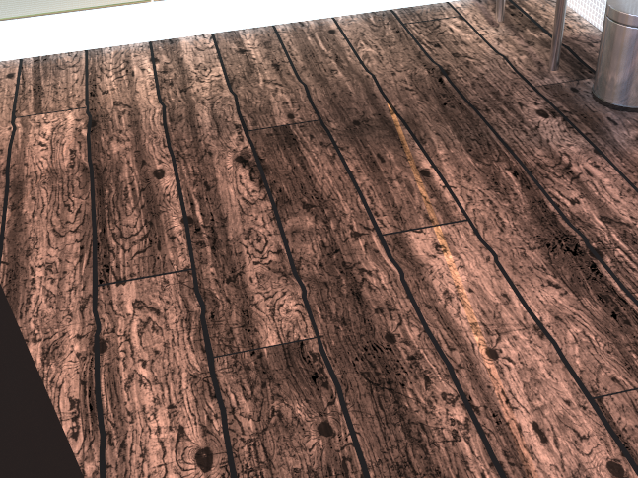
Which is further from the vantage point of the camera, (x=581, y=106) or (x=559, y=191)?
(x=581, y=106)

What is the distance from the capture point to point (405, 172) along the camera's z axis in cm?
219

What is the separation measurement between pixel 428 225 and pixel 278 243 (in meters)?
0.35

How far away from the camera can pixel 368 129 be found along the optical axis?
2387 mm

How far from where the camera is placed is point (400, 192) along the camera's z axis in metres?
2.12

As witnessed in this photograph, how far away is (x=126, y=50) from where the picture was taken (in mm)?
2931

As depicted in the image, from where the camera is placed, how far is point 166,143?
239cm

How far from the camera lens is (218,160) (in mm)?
2300

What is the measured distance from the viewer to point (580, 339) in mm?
1669

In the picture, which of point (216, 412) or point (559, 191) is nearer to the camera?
point (216, 412)

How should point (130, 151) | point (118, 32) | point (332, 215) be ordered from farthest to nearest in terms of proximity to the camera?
point (118, 32) → point (130, 151) → point (332, 215)

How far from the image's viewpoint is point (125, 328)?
5.83ft

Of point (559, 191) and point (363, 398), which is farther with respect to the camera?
point (559, 191)

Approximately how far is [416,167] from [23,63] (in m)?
1.45

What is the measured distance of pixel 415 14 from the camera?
3055mm

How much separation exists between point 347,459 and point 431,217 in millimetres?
724

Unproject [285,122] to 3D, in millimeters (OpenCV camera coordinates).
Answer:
(-94, -326, 2448)

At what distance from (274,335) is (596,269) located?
2.27ft

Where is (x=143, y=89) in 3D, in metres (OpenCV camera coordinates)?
(-0.54, -0.46, 2.68)

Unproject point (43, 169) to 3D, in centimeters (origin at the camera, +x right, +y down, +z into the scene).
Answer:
(-72, -18, 232)

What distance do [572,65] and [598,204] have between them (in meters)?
0.77

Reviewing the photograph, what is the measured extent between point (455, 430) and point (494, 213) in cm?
67

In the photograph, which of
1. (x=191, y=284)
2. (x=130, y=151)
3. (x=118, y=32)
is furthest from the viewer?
(x=118, y=32)
